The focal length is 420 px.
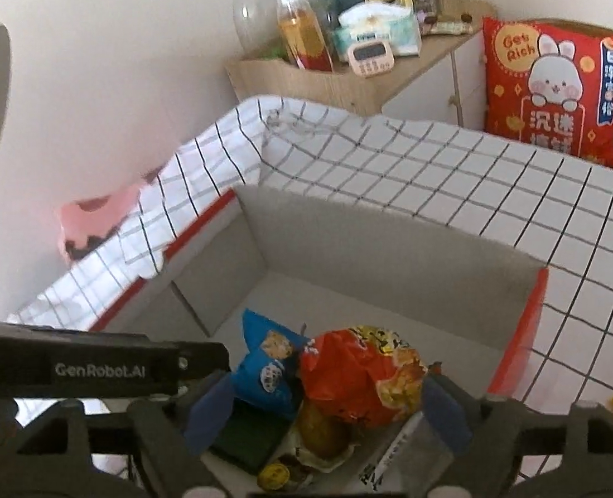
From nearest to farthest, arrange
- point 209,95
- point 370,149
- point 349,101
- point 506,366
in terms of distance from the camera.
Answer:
1. point 506,366
2. point 370,149
3. point 349,101
4. point 209,95

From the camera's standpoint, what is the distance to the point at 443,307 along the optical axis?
29.9 centimetres

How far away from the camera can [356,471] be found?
0.25 m

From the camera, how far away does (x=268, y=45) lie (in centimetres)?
70.4

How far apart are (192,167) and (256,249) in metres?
0.27

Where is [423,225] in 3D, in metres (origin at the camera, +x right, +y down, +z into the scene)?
(0.076, -0.016, 0.264)

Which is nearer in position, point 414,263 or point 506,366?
point 506,366

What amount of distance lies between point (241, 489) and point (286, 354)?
0.354 feet

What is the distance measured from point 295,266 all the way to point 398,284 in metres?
0.11

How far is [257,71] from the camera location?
0.71m

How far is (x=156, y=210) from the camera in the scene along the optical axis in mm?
545

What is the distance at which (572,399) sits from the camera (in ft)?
0.79

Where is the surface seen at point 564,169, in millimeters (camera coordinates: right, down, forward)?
(299, -99, 413)

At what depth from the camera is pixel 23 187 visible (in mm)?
557

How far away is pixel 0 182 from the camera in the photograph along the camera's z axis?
0.53 meters

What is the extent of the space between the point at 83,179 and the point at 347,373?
61.1cm

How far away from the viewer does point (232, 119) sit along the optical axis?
2.051 ft

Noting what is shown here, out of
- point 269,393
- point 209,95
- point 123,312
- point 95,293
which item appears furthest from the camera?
point 209,95

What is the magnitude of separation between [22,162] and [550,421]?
2.359 ft

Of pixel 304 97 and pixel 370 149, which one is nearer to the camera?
pixel 370 149

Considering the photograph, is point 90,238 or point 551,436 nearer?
point 551,436

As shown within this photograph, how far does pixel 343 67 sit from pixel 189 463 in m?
0.75

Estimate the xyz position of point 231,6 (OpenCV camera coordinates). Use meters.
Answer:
(-0.154, -0.487, 0.724)
